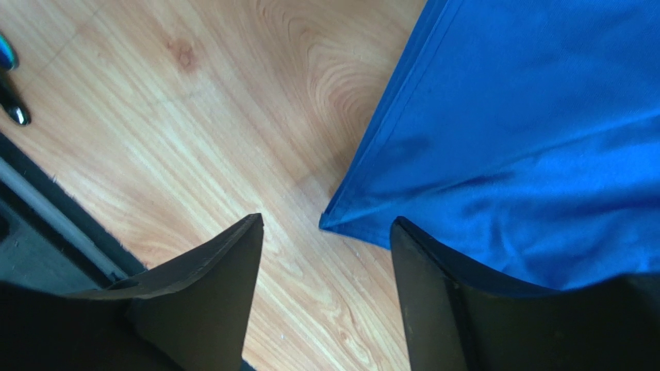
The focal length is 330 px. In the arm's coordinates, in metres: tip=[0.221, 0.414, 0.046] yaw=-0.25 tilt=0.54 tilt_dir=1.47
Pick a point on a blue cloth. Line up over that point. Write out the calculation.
Blue cloth: pixel (507, 155)
Going straight down, the gripper lands at: (330, 197)
Error right in the picture ≈ 0.085 m
Error up in the picture ≈ 0.025 m
Picture right, in the arm's axes = (cos(yaw), sin(yaw)) = (cos(-0.25), sin(-0.25)) = (0.969, -0.247)
Picture up, in the arm's axes = (-sin(yaw), cos(yaw)) = (0.247, 0.969)
Move = error right × picture right + error up × picture up = 0.085 × (0.969, -0.247) + 0.025 × (0.247, 0.969) = (0.089, 0.003) m
Goal = tip + move = (0.221, 0.414) + (0.089, 0.003) = (0.310, 0.417) m
Length of the move = √(0.089² + 0.003²) = 0.089 m
Lined up already (within 0.02 m)? 0.089 ≥ 0.02, so no
